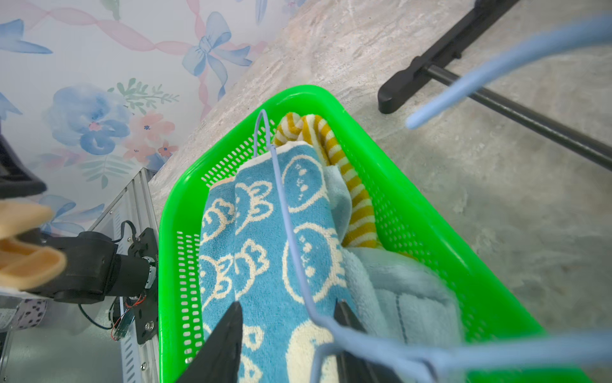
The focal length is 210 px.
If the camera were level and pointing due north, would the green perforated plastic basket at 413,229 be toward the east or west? East.
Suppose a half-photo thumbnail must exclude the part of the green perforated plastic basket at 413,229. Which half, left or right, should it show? Left.
